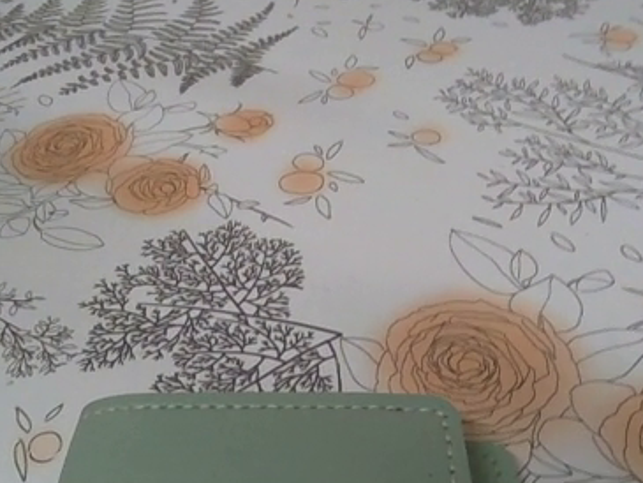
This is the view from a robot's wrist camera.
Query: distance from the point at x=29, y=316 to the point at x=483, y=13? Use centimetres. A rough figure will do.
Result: 21
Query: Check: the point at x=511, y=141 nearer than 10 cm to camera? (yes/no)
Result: no
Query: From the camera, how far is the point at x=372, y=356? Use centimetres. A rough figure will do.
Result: 15
